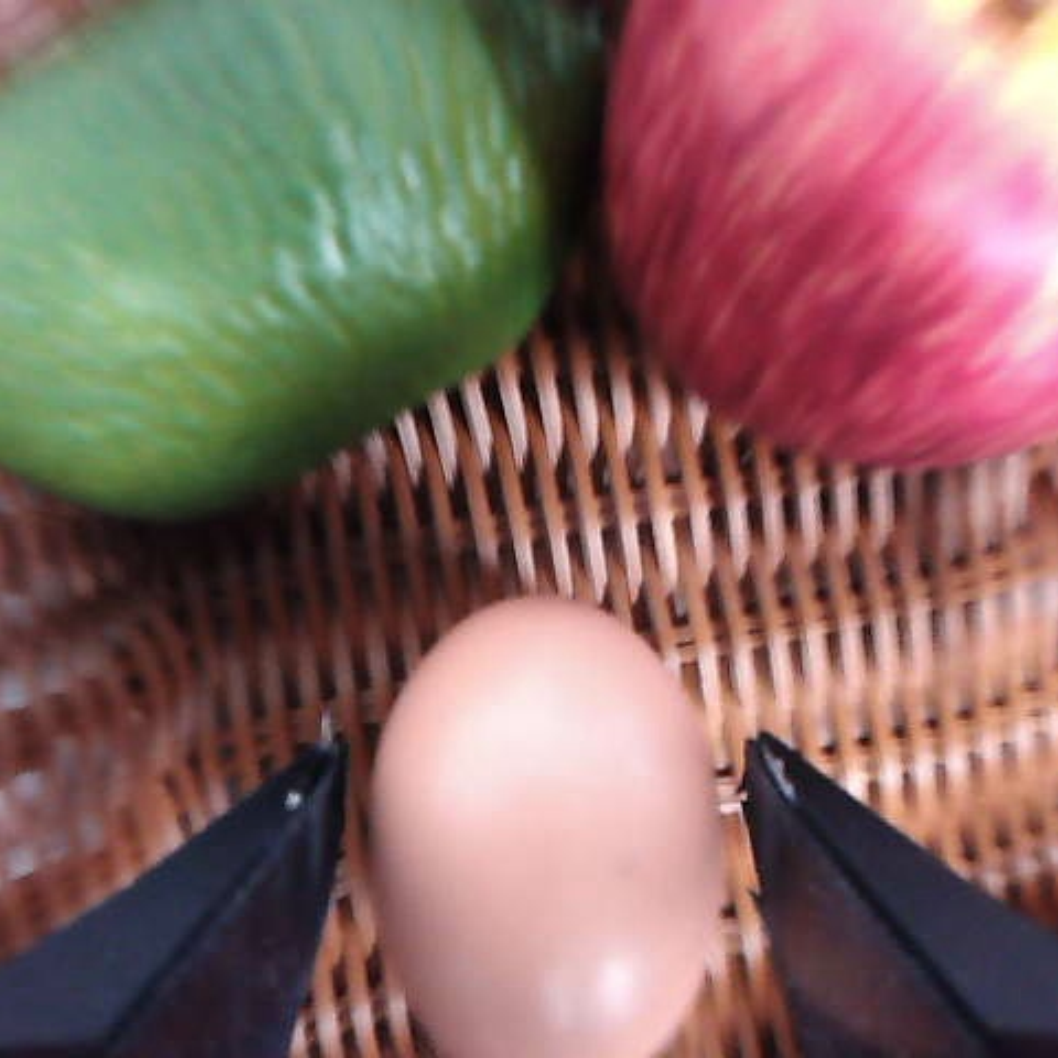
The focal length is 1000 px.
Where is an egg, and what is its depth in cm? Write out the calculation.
Pixel: (549, 827)
Endpoints: (371, 827), (719, 827)
Size in the image = 719 - 371 = 348 px
Actual size ≈ 4.1 cm
Depth = focal length · actual size / size in the image = 1000 · 4.1 / 348 = 11.8 cm
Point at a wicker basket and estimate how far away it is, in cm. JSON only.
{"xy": [995, 640], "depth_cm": 14.8}
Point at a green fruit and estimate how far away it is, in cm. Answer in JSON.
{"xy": [234, 225], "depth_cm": 9.1}
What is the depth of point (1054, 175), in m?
0.076
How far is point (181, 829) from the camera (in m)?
0.141
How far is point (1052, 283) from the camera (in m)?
0.079
